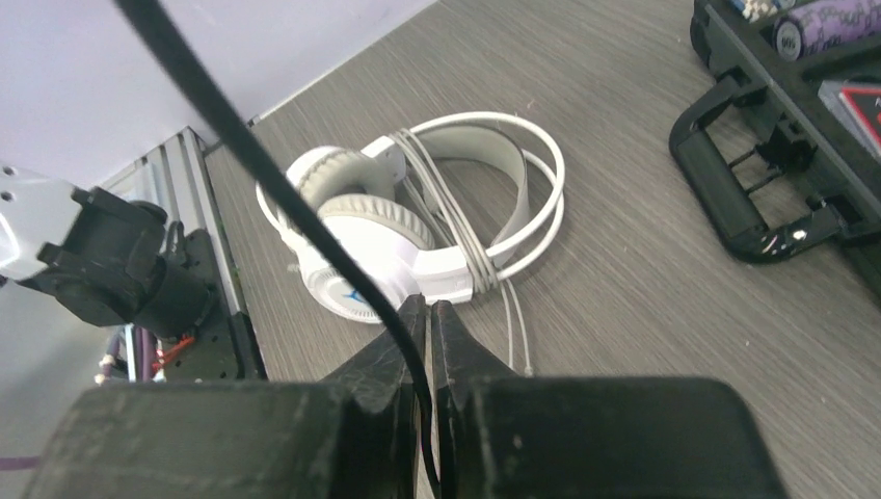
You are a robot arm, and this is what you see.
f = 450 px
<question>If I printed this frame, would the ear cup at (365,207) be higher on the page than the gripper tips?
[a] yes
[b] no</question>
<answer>a</answer>
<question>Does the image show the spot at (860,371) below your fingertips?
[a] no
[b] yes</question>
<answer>b</answer>
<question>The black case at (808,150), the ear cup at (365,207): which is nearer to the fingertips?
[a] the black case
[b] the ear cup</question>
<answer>b</answer>
